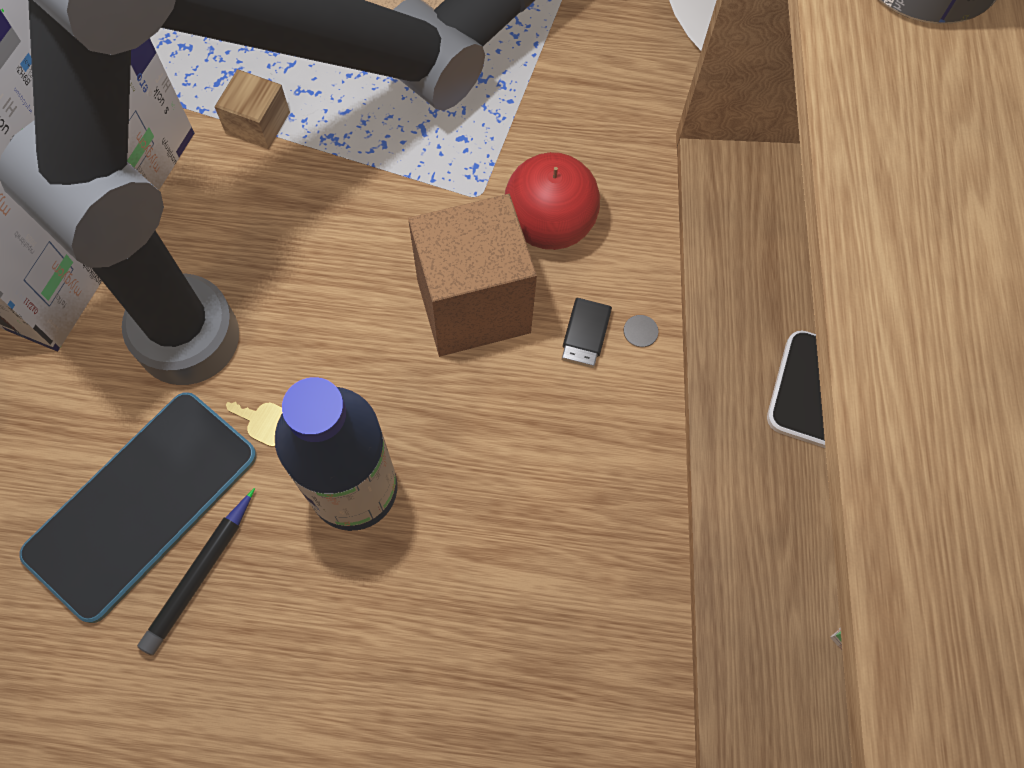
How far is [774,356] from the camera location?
660mm

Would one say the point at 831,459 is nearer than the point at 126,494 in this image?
Yes

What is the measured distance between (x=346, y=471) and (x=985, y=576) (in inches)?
12.13

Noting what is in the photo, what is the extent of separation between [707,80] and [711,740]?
1.385 ft

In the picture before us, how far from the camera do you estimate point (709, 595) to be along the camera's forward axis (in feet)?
1.975

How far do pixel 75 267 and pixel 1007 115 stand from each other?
55.0 cm

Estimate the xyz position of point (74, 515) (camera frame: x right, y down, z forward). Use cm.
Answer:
(-27.5, 8.3, 61.5)

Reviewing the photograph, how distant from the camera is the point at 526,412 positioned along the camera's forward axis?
0.655 meters

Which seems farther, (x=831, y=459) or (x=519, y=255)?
(x=519, y=255)

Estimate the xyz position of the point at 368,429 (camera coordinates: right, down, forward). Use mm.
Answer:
(-77, 24, 521)

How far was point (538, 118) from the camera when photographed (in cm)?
73.8

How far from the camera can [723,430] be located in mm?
640

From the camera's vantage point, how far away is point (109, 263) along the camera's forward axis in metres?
0.499

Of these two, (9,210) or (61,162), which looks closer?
(61,162)

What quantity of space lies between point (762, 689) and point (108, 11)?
1.618ft

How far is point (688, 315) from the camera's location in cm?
66.9

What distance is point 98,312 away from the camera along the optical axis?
0.673 m
